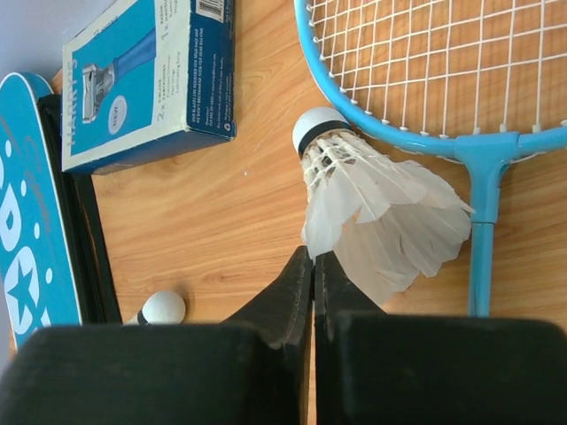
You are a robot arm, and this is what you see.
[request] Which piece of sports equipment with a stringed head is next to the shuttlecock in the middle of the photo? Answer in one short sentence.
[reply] A light-blue racket is next to the shuttlecock.
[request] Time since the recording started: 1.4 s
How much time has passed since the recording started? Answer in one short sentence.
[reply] 1.4 s have passed since the recording started.
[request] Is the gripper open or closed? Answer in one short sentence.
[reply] The gripper is closed, with its finger tips together.
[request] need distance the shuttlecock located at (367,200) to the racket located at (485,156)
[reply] 46 millimetres
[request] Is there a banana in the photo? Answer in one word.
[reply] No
